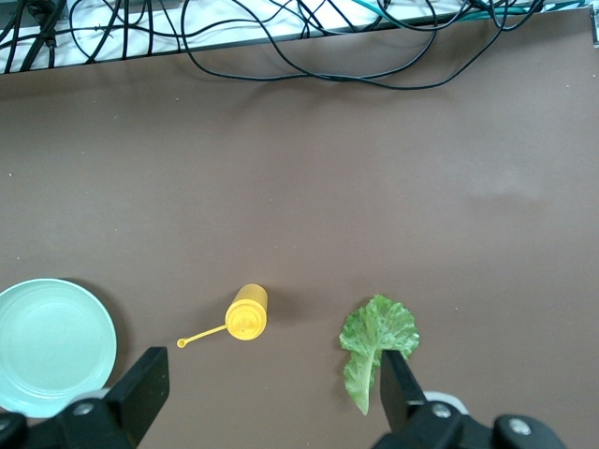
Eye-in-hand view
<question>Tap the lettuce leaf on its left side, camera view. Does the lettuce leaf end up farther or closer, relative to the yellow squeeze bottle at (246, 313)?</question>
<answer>farther</answer>
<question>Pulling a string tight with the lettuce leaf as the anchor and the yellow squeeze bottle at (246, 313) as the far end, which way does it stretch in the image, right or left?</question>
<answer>left</answer>
